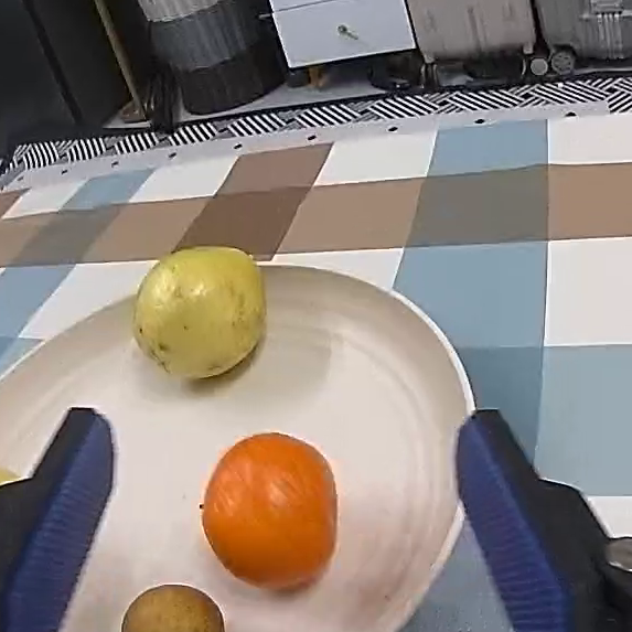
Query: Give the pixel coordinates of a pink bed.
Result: No pink bed in view.
